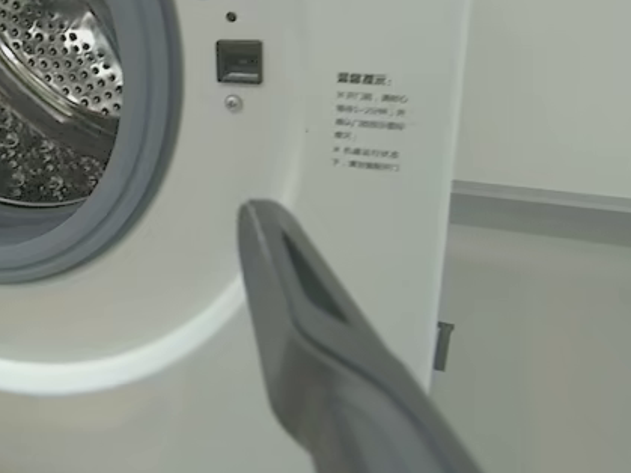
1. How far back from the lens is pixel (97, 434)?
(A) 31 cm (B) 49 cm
(B)
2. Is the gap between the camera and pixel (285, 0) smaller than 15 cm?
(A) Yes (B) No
(B)
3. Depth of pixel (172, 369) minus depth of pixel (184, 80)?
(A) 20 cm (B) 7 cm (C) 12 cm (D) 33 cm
(B)
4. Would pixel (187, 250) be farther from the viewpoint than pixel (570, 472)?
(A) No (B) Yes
(A)
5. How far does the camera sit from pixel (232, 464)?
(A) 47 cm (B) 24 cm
(A)
